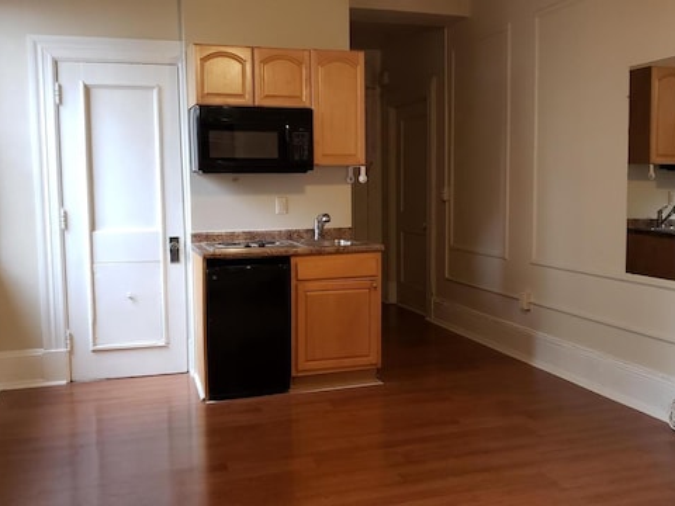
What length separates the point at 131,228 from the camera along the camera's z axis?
4.64 metres

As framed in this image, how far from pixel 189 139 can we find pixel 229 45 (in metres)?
0.63

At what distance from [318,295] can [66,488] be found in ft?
5.78

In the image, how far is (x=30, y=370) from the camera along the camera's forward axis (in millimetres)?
4531

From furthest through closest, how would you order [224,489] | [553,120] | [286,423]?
[553,120] → [286,423] → [224,489]

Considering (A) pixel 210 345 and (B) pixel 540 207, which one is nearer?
(A) pixel 210 345

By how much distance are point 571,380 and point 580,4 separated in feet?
7.62

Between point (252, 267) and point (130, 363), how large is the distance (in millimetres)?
1230

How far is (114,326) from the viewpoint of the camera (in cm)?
466

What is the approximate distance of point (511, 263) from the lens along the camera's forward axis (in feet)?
17.0

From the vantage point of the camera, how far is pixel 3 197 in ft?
14.5

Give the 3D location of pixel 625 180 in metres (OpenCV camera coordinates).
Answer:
(1.64, -0.41, 4.05)

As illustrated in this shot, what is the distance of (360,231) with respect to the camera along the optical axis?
7570 mm

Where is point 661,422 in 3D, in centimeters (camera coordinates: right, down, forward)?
(169, 88, 368)

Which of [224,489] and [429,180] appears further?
[429,180]

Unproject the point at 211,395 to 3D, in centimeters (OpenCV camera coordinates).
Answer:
(-72, 81, 410)

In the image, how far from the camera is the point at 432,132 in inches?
249

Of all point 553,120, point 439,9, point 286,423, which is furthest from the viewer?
point 439,9

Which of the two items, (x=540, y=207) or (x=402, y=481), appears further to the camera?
(x=540, y=207)

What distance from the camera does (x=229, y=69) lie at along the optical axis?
4.22m

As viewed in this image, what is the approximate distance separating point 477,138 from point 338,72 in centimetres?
161

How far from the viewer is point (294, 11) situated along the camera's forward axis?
460cm

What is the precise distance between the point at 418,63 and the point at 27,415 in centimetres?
447
